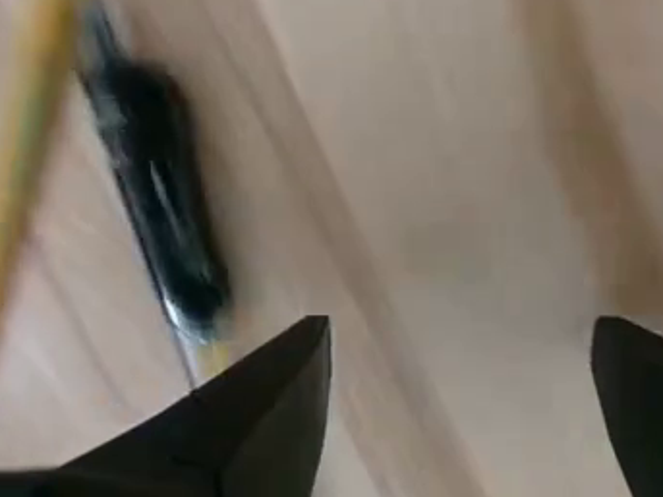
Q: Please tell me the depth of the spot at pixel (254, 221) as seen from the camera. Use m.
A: It's roughly 0.122 m from the lens.
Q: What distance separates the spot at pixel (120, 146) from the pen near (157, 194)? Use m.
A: Around 0.011 m, point to point.
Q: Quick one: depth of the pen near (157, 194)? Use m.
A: It's roughly 0.121 m from the lens.
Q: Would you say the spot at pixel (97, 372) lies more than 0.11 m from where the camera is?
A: Yes.
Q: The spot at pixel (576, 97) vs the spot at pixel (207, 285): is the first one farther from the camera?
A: No.
